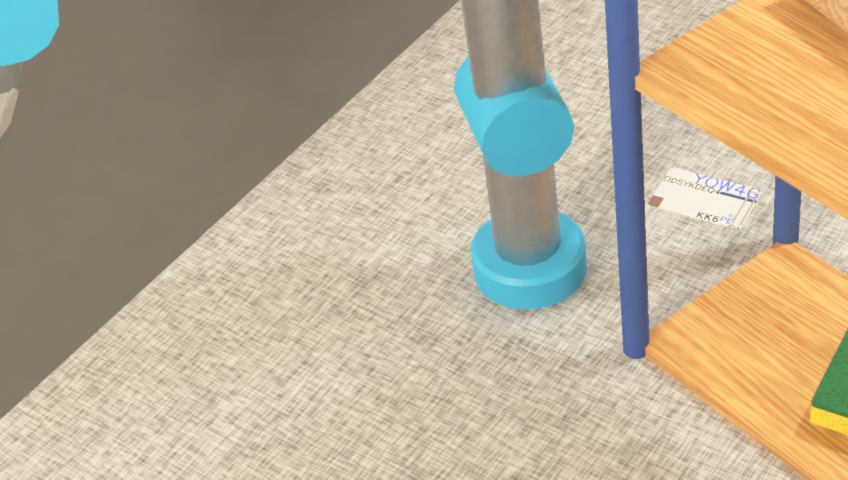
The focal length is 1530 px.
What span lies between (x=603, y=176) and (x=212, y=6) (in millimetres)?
1576

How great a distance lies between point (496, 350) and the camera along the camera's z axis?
124.2cm

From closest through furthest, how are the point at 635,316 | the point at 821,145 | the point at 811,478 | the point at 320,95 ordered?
the point at 821,145 < the point at 811,478 < the point at 635,316 < the point at 320,95

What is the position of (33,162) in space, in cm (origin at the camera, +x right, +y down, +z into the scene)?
(-64.6, -12.8, 253.7)

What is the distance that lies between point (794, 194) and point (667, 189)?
0.146 m

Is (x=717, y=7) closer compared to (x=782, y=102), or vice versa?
(x=782, y=102)

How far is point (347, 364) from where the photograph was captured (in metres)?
1.252

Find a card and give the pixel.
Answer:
[705,198]

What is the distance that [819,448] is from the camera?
1.119 meters

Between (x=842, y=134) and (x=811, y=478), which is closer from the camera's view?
(x=842, y=134)

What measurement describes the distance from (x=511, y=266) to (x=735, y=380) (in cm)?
20.6

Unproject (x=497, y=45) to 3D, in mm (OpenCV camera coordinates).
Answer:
(53, -141, 1108)

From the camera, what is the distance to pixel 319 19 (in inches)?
107.73

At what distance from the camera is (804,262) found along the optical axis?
1257 millimetres

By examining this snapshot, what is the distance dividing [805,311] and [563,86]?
0.375m

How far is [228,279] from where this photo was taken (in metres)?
1.343

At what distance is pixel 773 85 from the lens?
1005 millimetres

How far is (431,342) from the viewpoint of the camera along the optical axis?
125.8cm
